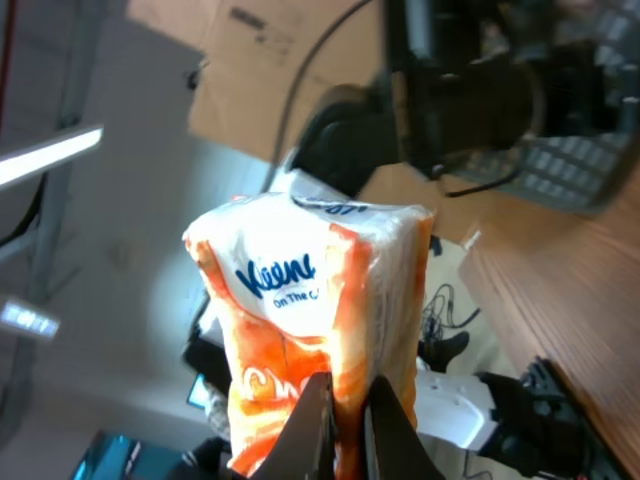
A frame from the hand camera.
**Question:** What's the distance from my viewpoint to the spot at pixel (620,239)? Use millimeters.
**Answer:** 563 mm

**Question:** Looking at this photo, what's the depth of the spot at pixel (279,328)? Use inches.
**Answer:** 3.8 in

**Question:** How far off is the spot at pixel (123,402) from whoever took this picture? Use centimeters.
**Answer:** 378.0 cm

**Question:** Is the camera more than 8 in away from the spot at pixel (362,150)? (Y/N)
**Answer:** Y

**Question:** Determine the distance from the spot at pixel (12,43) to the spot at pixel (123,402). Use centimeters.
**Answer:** 275.8 cm

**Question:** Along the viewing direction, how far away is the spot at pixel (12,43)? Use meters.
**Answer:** 2.618 m

